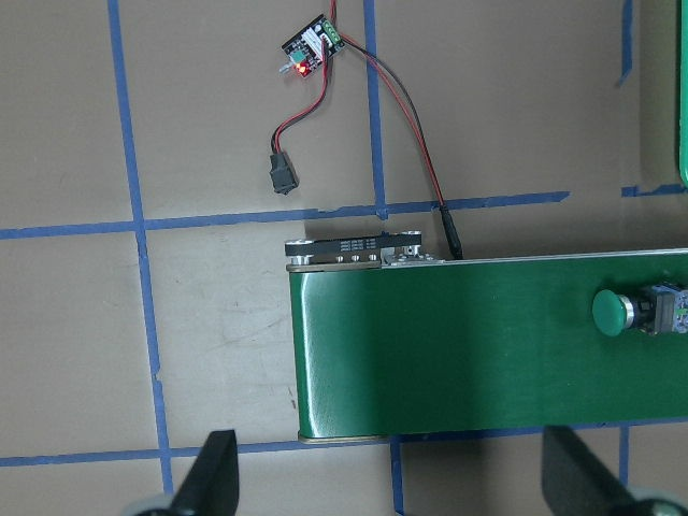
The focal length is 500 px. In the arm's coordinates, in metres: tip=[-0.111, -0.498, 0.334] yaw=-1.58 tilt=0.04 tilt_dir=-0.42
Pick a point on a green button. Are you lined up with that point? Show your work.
Green button: pixel (607, 306)
Spot straight below the gripper: (359, 302)
Gap right in the image ≈ 0.209 m
Gap up in the image ≈ -0.007 m
Image right, in the arm's axes = (cos(yaw), sin(yaw)) = (cos(-1.58), sin(-1.58)) = (-0.009, -1.000)
Image up, in the arm's axes = (-sin(yaw), cos(yaw)) = (1.000, -0.009)
Move = gap right * image right + gap up * image up = 0.209 * (-0.009, -1.000) + (-0.007) * (1.000, -0.009) = (-0.009, -0.209) m
Target = tip + move = (-0.111, -0.498) + (-0.009, -0.209) = (-0.120, -0.707) m
Distance to move = sqrt((-0.009)^2 + (-0.209)^2) = 0.209 m
Lined up (within 0.02 m)? 0.209 >= 0.02, so no
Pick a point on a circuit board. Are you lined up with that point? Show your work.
Circuit board: pixel (304, 47)
Spot straight below the gripper: (359, 302)
Gap right in the image ≈ -0.046 m
Gap up in the image ≈ 0.232 m
Image right, in the arm's axes = (cos(yaw), sin(yaw)) = (cos(-1.58), sin(-1.58)) = (-0.009, -1.000)
Image up, in the arm's axes = (-sin(yaw), cos(yaw)) = (1.000, -0.009)
Move = gap right * image right + gap up * image up = -0.046 * (-0.009, -1.000) + 0.232 * (1.000, -0.009) = (0.232, 0.044) m
Target = tip + move = (-0.111, -0.498) + (0.232, 0.044) = (0.121, -0.454) m
Distance to move = sqrt(0.232^2 + 0.044^2) = 0.236 m
Lined up (within 0.02 m)? 0.236 >= 0.02, so no
